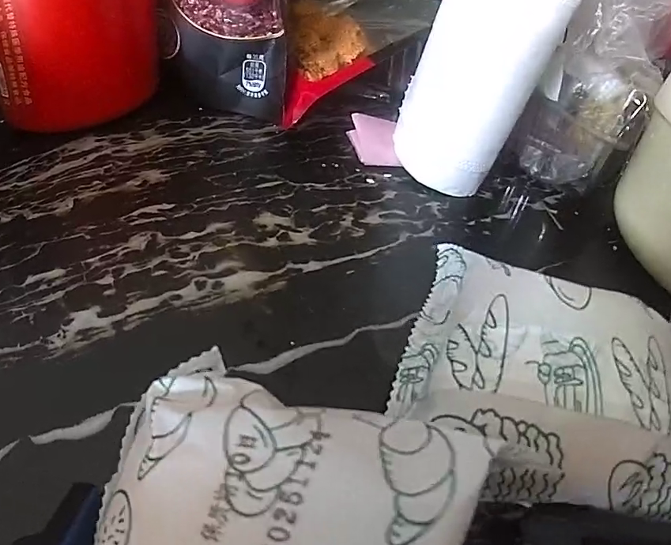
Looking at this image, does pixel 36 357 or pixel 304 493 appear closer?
pixel 304 493

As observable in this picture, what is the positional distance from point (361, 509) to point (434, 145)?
182 millimetres

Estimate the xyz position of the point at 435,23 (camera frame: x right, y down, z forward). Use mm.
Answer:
(50, -116, 201)

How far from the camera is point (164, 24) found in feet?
0.848

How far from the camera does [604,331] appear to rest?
0.391ft

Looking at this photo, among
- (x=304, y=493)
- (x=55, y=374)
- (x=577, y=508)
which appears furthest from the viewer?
(x=55, y=374)

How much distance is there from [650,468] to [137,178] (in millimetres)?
226

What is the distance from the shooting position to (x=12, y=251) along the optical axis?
0.168 m

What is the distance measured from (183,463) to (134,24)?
9.51 inches

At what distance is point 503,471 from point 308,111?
0.231 meters

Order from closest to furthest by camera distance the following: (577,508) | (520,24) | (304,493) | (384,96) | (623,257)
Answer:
(304,493) < (577,508) < (520,24) < (623,257) < (384,96)

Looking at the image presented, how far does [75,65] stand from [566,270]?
0.263 m

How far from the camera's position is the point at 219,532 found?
0.245 feet

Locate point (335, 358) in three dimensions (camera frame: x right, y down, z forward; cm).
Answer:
(0.0, 2.7, 15.5)

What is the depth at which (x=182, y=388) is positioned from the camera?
0.098 meters

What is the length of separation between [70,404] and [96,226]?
0.284 feet

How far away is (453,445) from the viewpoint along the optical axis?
0.084m

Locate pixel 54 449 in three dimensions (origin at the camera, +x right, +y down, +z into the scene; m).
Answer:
(-0.079, 0.049, 0.114)

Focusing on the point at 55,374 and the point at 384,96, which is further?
the point at 384,96

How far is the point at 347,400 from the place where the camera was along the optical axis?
0.144 metres

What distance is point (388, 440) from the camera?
0.085 meters

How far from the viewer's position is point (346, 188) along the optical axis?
0.225 metres

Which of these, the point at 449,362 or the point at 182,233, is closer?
the point at 449,362
